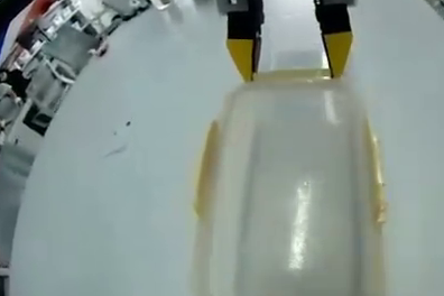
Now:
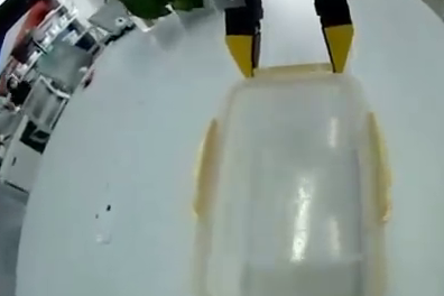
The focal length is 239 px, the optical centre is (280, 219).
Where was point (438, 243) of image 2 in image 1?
[418, 120]
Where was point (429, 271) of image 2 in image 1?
[414, 137]
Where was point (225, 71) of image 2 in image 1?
hidden
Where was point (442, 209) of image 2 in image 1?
[417, 99]
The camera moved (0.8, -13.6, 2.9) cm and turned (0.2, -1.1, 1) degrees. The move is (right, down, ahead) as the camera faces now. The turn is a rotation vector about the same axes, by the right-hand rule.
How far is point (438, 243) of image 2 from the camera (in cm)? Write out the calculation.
Match in image 1: (418, 120)
Lens distortion: too large to triangulate
Depth: about 18.7 cm
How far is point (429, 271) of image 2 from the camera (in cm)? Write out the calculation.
Match in image 1: (414, 137)
Lens distortion: too large to triangulate
Depth: about 18.3 cm
